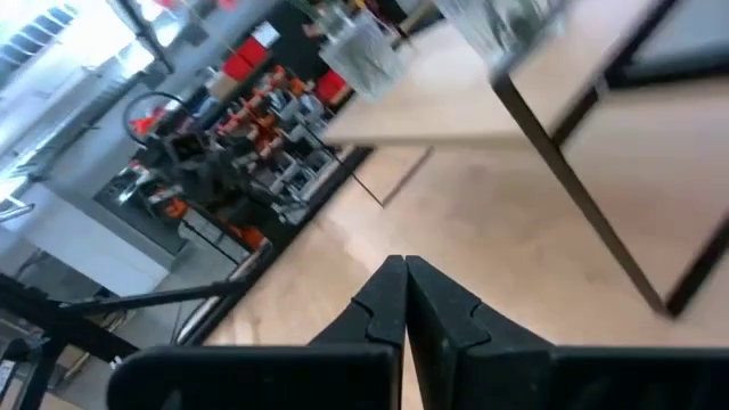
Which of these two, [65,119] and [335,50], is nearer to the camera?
[335,50]

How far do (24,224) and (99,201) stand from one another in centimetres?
69.5

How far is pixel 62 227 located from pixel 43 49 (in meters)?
1.61

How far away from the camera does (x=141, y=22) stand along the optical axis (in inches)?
122.15

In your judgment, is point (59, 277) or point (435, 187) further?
point (59, 277)

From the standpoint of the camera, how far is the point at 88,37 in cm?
301.3

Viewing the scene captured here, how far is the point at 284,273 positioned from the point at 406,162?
0.990 feet

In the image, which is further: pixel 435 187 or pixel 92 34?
pixel 92 34

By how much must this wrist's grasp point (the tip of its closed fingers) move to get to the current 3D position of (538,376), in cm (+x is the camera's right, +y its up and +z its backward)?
(0.6, 0.2, 7.3)

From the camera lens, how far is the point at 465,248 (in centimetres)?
38.2

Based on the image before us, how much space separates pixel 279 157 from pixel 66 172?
252.6cm

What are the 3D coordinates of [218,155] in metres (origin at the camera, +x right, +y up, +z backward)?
(-0.238, 0.083, -0.594)

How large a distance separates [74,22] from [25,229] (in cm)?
196.8

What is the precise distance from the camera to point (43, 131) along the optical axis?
126.30 inches

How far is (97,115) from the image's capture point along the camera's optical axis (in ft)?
10.96

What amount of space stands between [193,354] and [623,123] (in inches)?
16.40

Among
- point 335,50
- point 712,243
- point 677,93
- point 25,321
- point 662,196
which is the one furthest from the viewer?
point 25,321

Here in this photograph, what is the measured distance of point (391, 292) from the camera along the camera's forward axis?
0.08 metres

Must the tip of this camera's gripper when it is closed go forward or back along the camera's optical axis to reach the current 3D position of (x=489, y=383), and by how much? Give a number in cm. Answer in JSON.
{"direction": "back", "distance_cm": 6.2}

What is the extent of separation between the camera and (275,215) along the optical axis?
755mm

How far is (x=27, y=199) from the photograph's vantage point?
340.9cm

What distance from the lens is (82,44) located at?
302.1cm

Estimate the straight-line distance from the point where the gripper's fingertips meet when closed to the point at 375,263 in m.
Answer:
0.38

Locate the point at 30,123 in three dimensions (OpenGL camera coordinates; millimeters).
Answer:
(-2817, 701, -3081)

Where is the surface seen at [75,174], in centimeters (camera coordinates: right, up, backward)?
(-270.9, 30.2, -342.4)

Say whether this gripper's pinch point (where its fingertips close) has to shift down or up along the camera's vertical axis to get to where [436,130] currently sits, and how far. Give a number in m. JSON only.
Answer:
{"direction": "up", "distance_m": 0.069}

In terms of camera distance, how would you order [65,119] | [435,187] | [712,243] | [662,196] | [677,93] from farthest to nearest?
[65,119] > [435,187] > [677,93] > [662,196] > [712,243]
